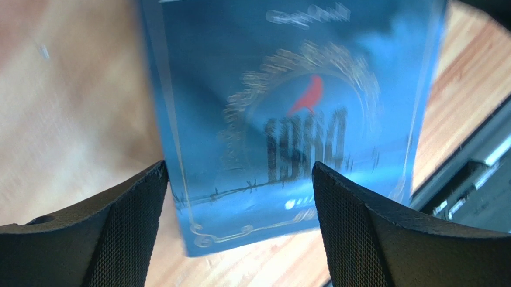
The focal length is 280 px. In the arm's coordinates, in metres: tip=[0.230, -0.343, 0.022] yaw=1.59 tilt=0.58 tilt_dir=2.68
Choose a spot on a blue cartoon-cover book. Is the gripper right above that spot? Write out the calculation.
Blue cartoon-cover book: pixel (291, 55)
Going straight down, the gripper lands at: (239, 168)
Gap right in the picture ≈ 0.024 m
Gap up in the picture ≈ 0.058 m
Picture right, in the arm's axes = (cos(yaw), sin(yaw)) = (cos(1.59), sin(1.59)) = (-0.019, 1.000)
Picture up, in the arm's axes = (-sin(yaw), cos(yaw)) = (-1.000, -0.019)
Move = gap right × picture right + gap up × picture up = 0.024 × (-0.019, 1.000) + 0.058 × (-1.000, -0.019) = (-0.058, 0.023) m
Target = tip + move = (0.230, -0.343) + (-0.058, 0.023) = (0.172, -0.320) m
Distance to move = √((-0.058)² + 0.023²) = 0.062 m
Lined up (within 0.02 m)? 0.062 ≥ 0.02, so no
